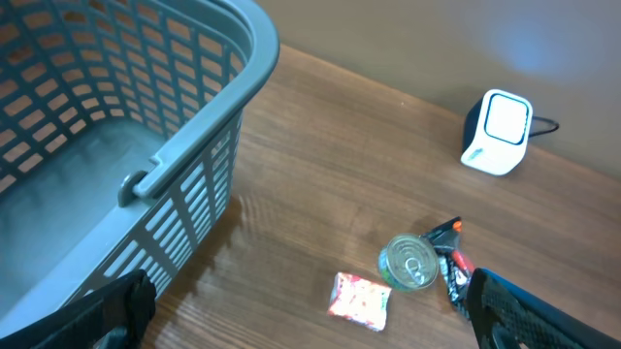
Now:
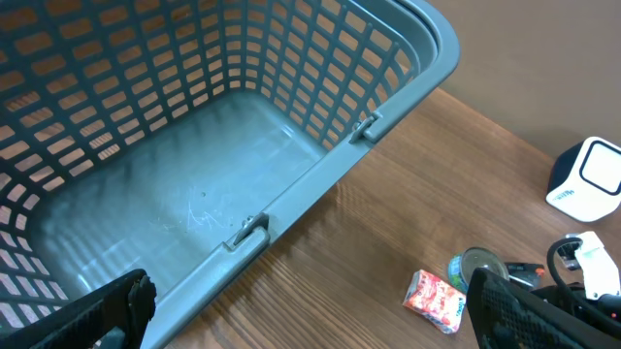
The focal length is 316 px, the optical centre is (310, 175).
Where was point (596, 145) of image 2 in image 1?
[495, 98]
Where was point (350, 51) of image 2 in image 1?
[190, 62]
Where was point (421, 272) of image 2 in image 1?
[339, 276]
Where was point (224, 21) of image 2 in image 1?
[44, 51]
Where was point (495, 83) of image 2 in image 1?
[392, 53]
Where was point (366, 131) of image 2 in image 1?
[136, 187]
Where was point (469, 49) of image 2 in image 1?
[357, 23]
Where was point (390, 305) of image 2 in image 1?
[314, 318]
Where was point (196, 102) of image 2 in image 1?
[51, 147]
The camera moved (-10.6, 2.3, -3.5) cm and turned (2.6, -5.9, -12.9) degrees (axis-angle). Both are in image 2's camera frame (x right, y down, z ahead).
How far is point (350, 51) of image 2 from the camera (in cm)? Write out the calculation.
Same point in image 1: (190, 62)
Lens distortion: small
With the camera's turn undone = (190, 62) rotated by (-2.6, 5.9, 12.9) degrees = (252, 62)
Disparity in x = 252 - 350 = -98 px
Pixels from centre = 252 - 310 = -58 px
Depth = (focal length * move right - pixels from centre * move ahead) / disparity = (316 * (-10.6) - (-58) * (-3.5)) / (-98) = (-3349.6 - 203) / (-98) = -3552.6 / (-98) = 36.3 cm
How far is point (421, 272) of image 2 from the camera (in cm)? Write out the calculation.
Same point in image 1: (339, 276)
Lens distortion: small
With the camera's turn undone = (339, 276) rotated by (-2.6, 5.9, 12.9) degrees = (347, 301)
Disparity in x = 347 - 421 = -74 px
Pixels from centre = 347 - 310 = 37 px
Depth = (focal length * move right - pixels from centre * move ahead) / disparity = (316 * (-10.6) - 37 * (-3.5)) / (-74) = (-3349.6 - (-129.5)) / (-74) = -3220.1 / (-74) = 43.5 cm
